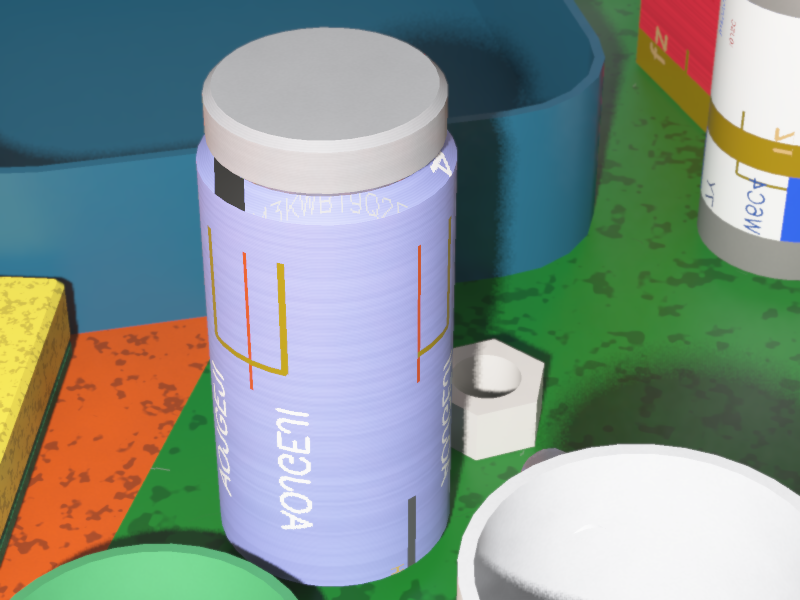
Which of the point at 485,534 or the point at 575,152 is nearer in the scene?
the point at 485,534

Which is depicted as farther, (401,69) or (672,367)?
(672,367)

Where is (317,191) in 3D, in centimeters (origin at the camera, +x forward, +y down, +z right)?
(44.7, -2.5, -1.9)

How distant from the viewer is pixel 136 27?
77.8 cm

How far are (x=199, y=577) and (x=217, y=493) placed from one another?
0.05 meters

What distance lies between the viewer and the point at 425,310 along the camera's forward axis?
1.566ft

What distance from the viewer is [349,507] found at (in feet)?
1.64

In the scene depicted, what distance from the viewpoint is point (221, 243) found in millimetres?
467

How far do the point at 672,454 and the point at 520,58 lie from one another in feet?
1.20

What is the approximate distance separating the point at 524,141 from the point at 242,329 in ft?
0.56

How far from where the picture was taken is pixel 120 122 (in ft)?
2.35

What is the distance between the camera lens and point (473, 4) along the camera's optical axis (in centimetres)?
79.5

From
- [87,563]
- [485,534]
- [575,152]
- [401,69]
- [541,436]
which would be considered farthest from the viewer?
[575,152]

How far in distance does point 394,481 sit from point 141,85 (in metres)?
0.29

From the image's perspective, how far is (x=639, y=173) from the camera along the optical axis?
0.69m

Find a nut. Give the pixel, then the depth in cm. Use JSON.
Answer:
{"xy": [494, 399], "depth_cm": 56.3}

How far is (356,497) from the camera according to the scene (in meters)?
0.50

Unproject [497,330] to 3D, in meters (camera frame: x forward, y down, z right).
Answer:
(0.619, 0.010, 0.031)
